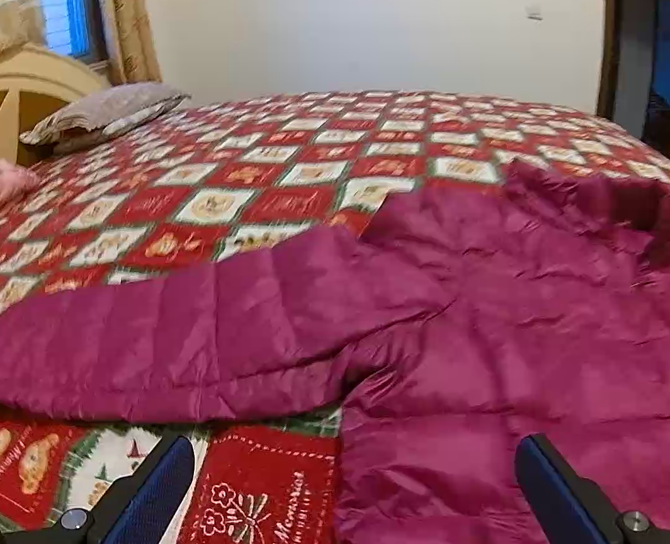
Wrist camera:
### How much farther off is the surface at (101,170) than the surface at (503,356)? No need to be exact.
About 46 centimeters

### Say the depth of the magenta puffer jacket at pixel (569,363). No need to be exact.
About 16 centimeters

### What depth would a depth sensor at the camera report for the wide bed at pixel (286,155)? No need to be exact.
About 52 centimeters

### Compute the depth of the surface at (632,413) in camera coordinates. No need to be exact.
About 13 centimeters

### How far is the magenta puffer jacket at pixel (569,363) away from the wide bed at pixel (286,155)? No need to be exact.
About 45 centimeters

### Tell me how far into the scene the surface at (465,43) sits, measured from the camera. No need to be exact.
About 160 centimeters

